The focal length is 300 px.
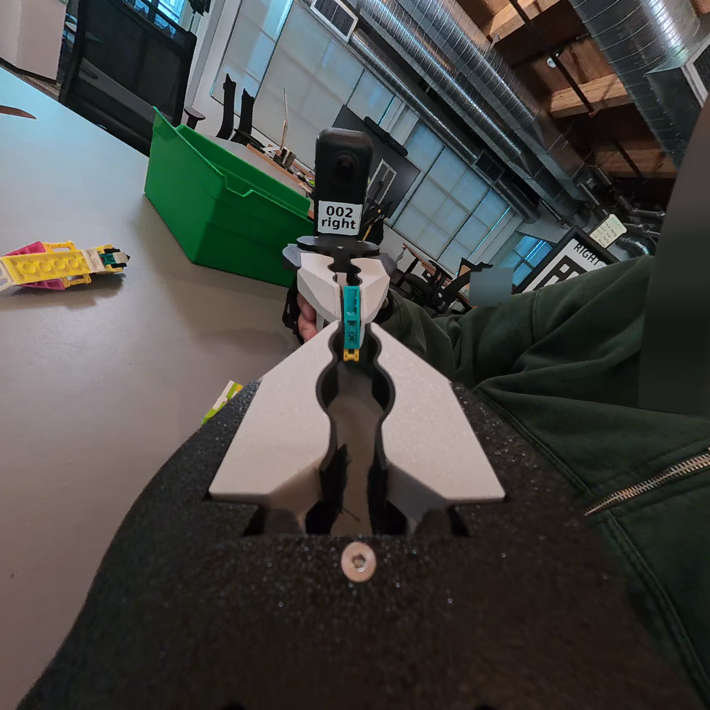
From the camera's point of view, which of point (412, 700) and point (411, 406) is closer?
point (412, 700)

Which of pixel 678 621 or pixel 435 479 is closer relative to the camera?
pixel 435 479

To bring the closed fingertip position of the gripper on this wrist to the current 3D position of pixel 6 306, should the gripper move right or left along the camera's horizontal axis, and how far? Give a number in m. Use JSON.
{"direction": "left", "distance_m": 0.201}

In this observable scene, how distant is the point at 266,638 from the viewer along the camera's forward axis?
0.042 meters

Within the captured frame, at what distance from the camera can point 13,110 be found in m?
0.382

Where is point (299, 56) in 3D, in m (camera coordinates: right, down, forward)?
(-0.930, -4.981, 4.976)

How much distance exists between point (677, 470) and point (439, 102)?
253.64 inches

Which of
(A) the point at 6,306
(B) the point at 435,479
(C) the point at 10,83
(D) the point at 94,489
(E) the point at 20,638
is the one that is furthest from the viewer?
(C) the point at 10,83

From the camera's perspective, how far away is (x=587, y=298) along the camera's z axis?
0.319 m

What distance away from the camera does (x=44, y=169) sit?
312 millimetres

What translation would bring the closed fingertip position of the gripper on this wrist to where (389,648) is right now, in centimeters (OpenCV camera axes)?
(0.4, 5.5, -11.1)

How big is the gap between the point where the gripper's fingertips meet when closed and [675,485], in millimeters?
240

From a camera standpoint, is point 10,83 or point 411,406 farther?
point 10,83

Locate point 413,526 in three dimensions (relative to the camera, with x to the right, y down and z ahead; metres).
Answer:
(0.015, 0.045, 0.078)

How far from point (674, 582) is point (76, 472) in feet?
1.086

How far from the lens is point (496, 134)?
14.581ft

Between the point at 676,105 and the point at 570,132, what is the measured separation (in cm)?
250.2

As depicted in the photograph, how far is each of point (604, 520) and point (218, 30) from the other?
701.0 centimetres

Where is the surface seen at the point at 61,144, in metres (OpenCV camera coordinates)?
(-0.380, -0.273, 0.386)

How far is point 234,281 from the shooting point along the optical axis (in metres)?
0.364

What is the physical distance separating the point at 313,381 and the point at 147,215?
0.405 metres

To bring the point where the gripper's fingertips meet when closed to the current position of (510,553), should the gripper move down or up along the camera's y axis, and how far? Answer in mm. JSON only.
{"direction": "down", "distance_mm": 51}

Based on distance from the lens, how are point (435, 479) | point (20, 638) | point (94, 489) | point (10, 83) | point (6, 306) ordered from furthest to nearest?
point (10, 83) > point (6, 306) > point (94, 489) > point (20, 638) > point (435, 479)

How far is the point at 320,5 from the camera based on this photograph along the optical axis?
14.034 ft

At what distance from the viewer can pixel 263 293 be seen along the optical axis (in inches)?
15.20

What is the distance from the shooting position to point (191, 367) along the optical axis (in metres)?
0.217

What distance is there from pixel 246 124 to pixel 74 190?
13.345 feet
